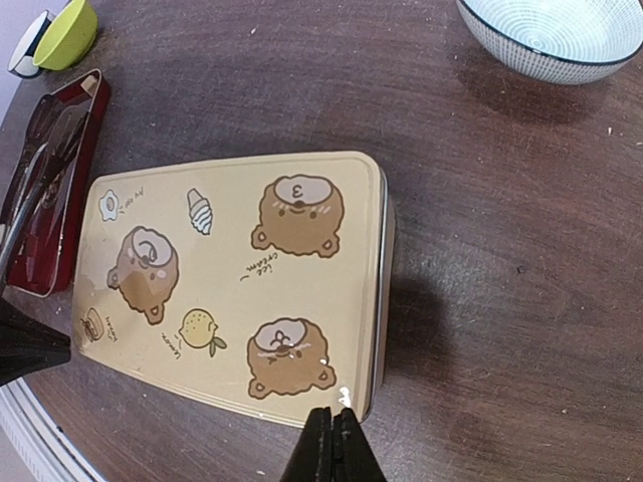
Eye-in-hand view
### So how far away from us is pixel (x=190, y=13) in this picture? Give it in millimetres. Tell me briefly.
In this image, the depth of pixel (x=190, y=13) is roughly 271 millimetres.

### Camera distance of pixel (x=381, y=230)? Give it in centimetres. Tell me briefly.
In camera coordinates, pixel (x=381, y=230) has a depth of 13.0 centimetres.

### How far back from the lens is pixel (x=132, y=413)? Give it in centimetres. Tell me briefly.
Pixel (x=132, y=413) is at a depth of 21.0 centimetres.

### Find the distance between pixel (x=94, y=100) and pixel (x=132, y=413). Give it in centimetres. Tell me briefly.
The direct distance between pixel (x=94, y=100) and pixel (x=132, y=413) works out to 28.5 centimetres.

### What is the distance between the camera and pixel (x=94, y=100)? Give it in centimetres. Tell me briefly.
The estimated depth of pixel (x=94, y=100) from the camera is 26.1 centimetres.

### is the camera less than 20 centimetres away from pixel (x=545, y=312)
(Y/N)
Y

